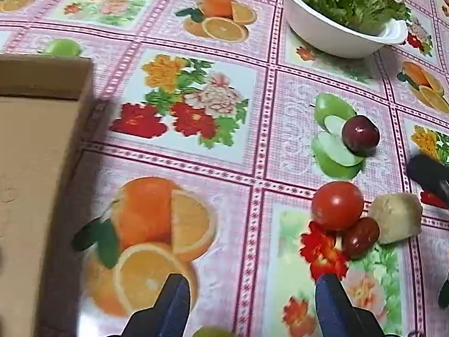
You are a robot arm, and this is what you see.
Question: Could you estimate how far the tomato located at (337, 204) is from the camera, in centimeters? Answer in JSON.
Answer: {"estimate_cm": 18.9}

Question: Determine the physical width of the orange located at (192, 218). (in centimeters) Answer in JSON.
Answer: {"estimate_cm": 2.6}

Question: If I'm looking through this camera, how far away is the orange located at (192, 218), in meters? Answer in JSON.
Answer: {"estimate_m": 0.190}

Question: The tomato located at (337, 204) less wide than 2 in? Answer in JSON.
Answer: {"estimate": true}

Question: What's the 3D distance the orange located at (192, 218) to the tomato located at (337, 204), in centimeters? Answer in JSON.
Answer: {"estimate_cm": 8.5}

